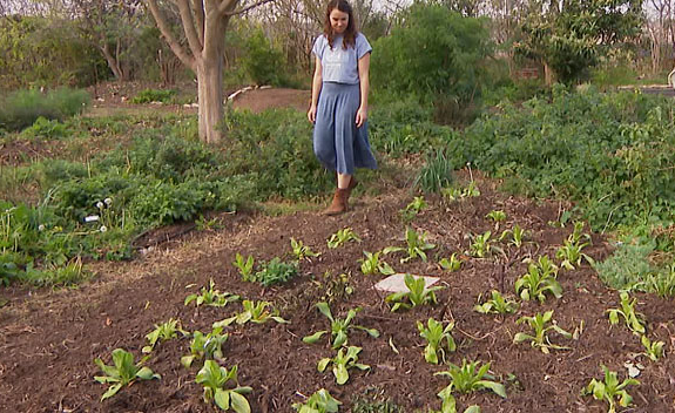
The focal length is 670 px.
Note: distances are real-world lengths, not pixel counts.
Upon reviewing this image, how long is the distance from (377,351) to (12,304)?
7.09 ft

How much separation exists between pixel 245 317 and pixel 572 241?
2084 millimetres

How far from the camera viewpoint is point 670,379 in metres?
2.60

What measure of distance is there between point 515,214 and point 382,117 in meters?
3.89

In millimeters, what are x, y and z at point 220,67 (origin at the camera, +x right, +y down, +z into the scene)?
(-1429, -1696, 8115)

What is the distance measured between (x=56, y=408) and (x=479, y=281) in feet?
7.09

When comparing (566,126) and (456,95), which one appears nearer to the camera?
(566,126)

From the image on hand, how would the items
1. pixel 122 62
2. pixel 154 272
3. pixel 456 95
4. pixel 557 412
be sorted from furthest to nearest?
pixel 122 62 > pixel 456 95 > pixel 154 272 > pixel 557 412

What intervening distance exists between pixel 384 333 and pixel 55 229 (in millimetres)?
2757

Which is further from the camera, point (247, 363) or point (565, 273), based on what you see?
point (565, 273)

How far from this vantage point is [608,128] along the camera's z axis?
6.32 metres

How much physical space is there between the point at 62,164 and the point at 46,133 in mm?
3343

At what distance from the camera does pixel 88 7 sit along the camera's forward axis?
15.2 m

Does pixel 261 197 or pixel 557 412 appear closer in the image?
pixel 557 412

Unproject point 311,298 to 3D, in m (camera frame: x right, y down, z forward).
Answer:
(-0.13, 0.45, 3.29)

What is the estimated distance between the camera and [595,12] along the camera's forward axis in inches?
527

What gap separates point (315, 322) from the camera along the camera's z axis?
3148 millimetres

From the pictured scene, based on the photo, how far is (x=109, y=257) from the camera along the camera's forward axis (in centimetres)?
444

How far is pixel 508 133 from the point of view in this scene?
6.72 m

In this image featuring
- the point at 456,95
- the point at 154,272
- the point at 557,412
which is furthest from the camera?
the point at 456,95

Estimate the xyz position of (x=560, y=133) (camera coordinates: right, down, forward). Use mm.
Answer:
(2006, -660, 5968)

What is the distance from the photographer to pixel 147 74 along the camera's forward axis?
17514 mm

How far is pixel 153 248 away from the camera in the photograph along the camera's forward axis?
4.68 m
